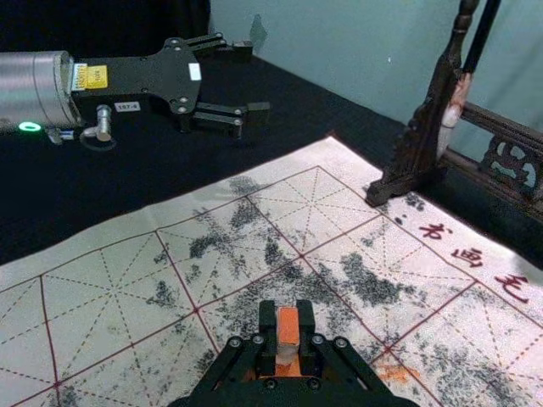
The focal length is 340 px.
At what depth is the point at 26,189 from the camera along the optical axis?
14.35 inches

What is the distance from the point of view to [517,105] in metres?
0.34

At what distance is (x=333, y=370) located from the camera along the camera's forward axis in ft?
0.43

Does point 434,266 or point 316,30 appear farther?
point 316,30

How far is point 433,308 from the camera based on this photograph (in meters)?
0.24

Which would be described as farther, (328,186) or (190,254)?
(328,186)

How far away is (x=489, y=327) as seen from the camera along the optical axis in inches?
9.12

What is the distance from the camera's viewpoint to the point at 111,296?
262 mm

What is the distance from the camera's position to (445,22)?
1.187 ft

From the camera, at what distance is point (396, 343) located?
226mm

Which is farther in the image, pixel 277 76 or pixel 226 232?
pixel 277 76

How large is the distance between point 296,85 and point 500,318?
45.1 centimetres

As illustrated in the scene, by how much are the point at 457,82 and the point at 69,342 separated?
0.34 metres

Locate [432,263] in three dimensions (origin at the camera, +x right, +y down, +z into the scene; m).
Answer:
(0.136, 0.050, 0.277)

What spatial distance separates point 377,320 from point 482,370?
68 mm

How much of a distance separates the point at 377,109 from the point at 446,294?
308mm

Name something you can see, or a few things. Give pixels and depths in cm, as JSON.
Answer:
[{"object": "squared block", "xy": [288, 329], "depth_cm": 15.1}]

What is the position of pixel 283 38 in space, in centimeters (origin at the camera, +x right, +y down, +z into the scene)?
(2.6, -29.9, 60.2)
